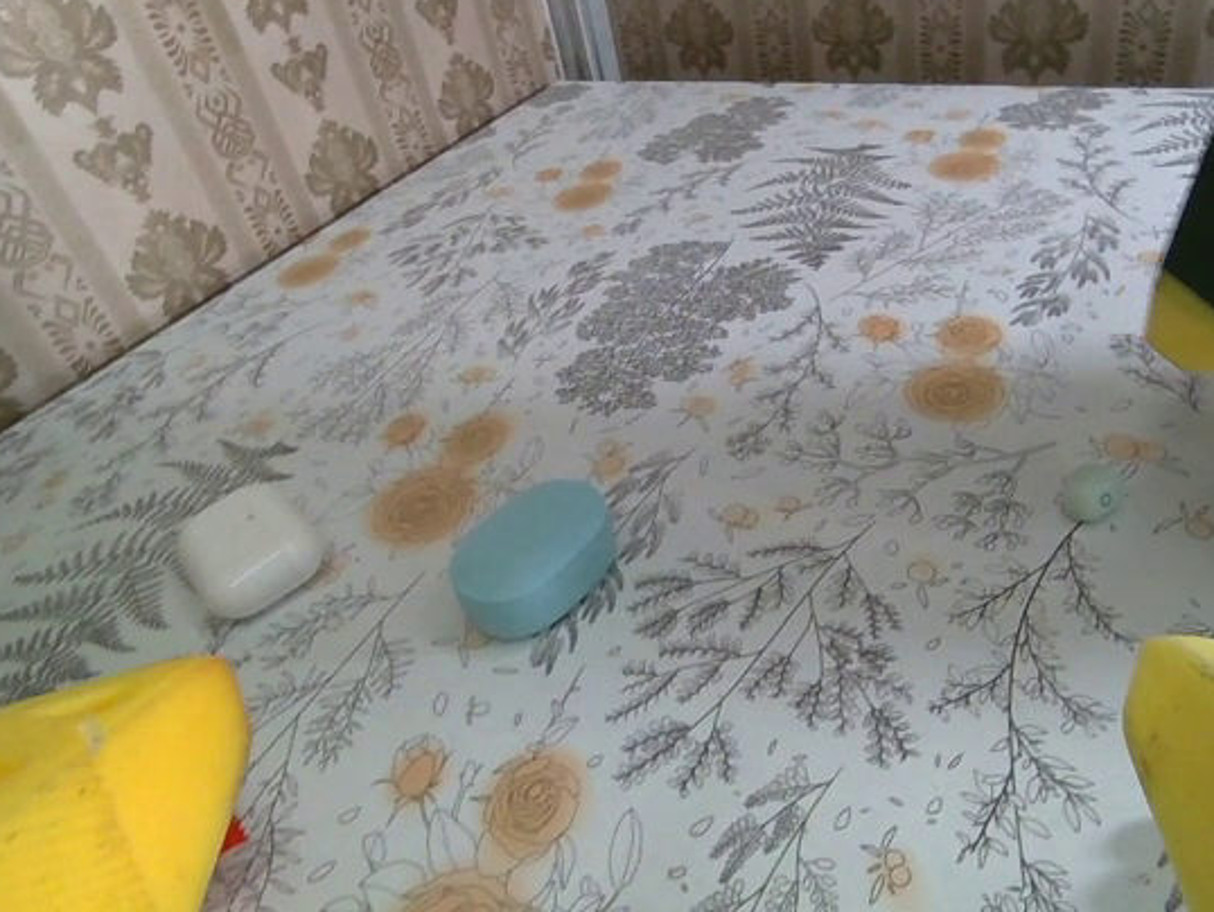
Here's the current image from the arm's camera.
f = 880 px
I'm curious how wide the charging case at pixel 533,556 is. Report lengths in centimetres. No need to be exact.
~6 centimetres
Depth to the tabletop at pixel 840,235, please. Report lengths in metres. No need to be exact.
~0.48 metres
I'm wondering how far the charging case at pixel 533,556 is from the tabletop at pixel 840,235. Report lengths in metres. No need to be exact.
~0.27 metres
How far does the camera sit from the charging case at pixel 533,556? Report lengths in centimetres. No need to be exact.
~29 centimetres
